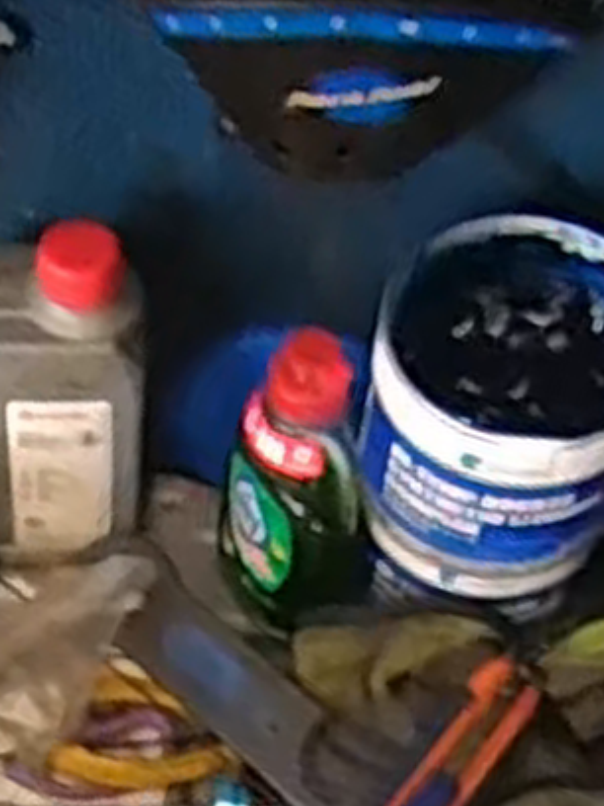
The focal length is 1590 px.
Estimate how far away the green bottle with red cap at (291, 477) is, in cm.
63.7
